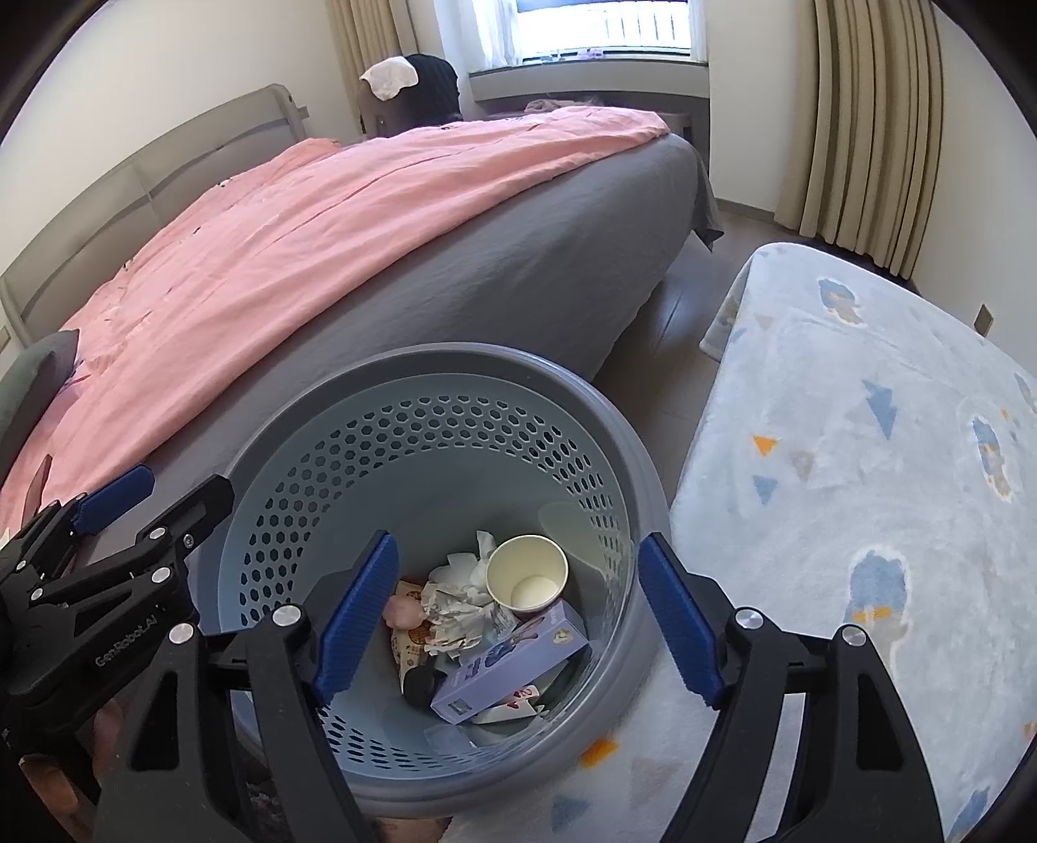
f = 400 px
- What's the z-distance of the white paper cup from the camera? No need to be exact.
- 34 centimetres
